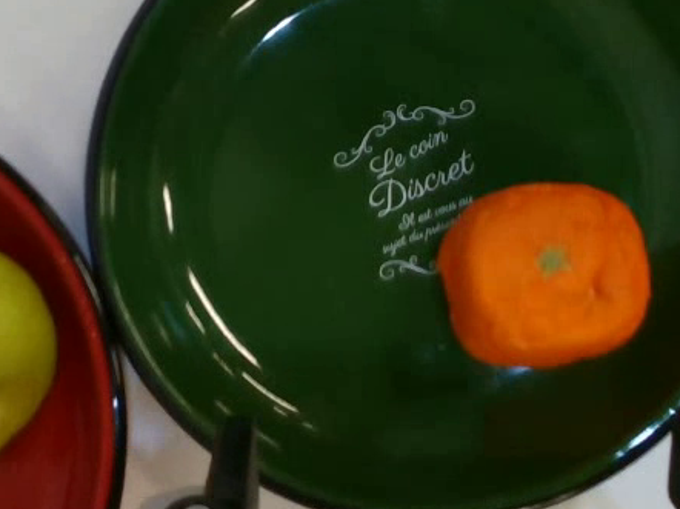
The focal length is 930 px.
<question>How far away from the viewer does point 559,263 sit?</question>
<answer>28.7 cm</answer>
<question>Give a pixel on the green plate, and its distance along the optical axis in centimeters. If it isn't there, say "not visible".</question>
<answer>257,216, 34.2 cm</answer>
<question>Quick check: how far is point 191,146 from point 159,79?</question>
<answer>2.7 cm</answer>
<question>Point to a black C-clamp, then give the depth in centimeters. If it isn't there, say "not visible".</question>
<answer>not visible</answer>
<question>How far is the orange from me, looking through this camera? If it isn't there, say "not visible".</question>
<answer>28.7 cm</answer>
